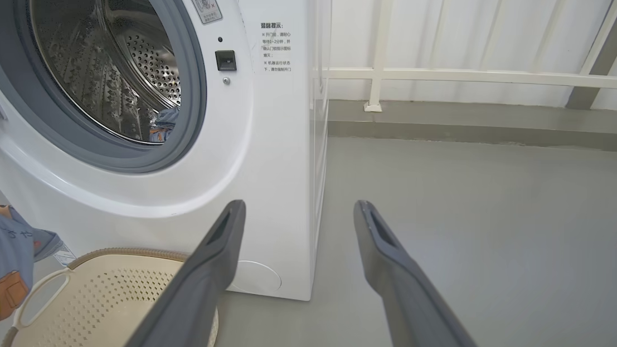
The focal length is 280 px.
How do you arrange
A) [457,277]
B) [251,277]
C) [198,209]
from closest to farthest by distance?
1. [198,209]
2. [251,277]
3. [457,277]

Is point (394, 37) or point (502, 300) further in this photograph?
point (394, 37)

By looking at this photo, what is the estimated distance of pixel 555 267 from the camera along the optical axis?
584 millimetres

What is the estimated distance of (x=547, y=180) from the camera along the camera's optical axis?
2.767 feet

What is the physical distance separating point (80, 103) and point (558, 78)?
56.90 inches

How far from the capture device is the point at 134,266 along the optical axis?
0.479m

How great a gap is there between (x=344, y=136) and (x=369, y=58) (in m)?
0.315

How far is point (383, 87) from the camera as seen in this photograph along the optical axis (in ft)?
3.859

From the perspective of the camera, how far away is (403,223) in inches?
27.77

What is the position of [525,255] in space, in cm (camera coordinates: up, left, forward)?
(-18.0, -47.4, 61.3)

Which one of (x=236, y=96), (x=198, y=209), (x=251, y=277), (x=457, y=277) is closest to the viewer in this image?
(x=236, y=96)

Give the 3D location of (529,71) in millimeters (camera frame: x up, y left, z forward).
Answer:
(383, -825, 1020)

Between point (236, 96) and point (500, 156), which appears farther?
point (500, 156)

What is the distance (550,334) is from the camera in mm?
471

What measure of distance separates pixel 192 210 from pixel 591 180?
1.122 m

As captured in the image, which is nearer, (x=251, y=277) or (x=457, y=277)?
(x=251, y=277)

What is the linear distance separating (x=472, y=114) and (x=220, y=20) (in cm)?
111.1

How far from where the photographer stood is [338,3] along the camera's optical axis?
0.933m

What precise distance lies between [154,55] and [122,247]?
0.426 m

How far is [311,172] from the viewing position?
366 mm

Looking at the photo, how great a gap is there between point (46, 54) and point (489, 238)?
3.107 feet

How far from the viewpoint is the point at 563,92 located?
1.119 metres

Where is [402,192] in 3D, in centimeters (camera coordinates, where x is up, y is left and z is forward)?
(-5.7, -27.1, 80.6)
